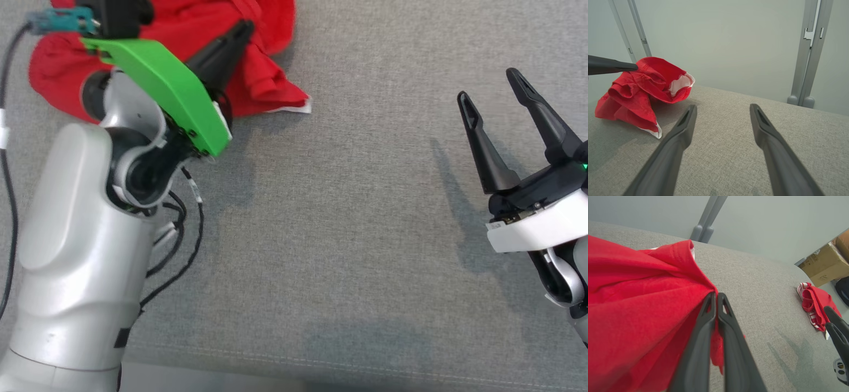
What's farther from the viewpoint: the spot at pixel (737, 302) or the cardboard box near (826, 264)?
The cardboard box near (826, 264) is the farther one.

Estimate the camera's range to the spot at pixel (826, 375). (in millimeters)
It's roughly 305 mm from the lens.

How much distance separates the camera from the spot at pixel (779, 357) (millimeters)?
Depth: 249 mm.

